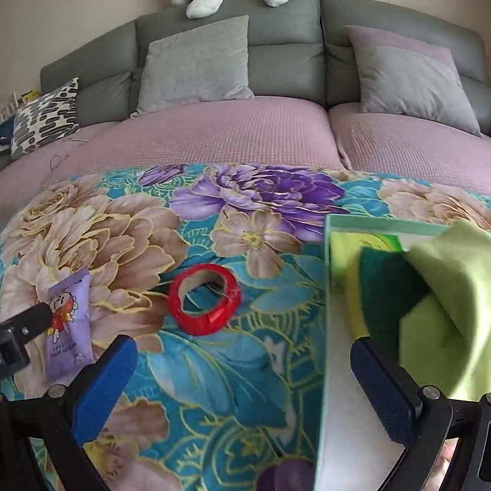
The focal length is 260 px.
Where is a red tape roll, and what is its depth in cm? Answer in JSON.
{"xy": [210, 322], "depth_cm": 16.9}
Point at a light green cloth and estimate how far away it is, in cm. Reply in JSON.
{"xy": [448, 348], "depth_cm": 9.9}
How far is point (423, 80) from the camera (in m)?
0.444
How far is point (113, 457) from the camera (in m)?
0.117
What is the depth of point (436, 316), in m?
0.109
